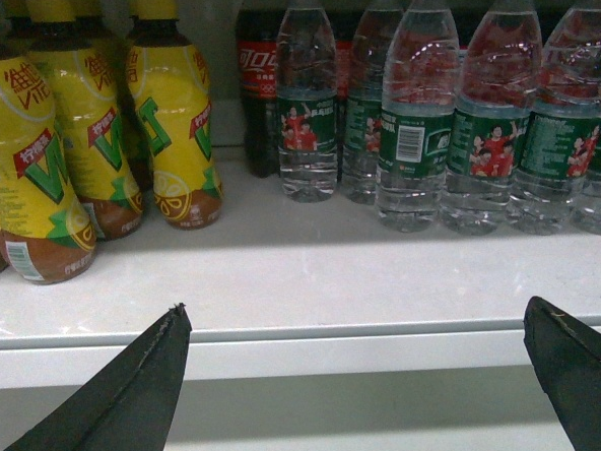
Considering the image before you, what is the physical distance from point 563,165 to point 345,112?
21.3 cm

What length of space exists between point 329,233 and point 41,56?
273mm

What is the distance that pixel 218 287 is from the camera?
0.337 m

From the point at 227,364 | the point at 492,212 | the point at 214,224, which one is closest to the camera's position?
the point at 227,364

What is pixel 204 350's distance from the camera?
0.948 ft

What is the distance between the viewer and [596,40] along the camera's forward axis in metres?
0.308

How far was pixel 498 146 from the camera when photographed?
0.343 meters

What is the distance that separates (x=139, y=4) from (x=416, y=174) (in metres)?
0.268

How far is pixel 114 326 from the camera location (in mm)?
301

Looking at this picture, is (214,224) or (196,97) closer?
(196,97)

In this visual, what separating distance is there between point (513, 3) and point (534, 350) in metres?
0.315

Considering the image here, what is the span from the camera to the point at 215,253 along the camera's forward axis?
0.381 m

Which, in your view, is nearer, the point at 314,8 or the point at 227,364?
the point at 227,364

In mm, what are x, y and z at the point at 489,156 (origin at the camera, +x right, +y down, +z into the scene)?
(164, -59, 349)

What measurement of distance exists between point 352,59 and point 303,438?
411 millimetres

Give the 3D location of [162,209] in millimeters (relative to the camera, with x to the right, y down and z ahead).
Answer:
(-132, -15, 402)

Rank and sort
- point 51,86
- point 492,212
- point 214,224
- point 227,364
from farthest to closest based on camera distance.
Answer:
point 214,224
point 492,212
point 51,86
point 227,364

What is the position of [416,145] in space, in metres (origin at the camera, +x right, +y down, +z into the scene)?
(0.101, -0.069, 0.355)

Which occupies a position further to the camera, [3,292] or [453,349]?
[3,292]

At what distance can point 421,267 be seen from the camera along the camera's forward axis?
1.159ft

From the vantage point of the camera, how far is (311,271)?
352 millimetres

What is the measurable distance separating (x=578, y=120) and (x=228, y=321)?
1.065ft

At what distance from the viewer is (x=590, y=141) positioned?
13.38 inches
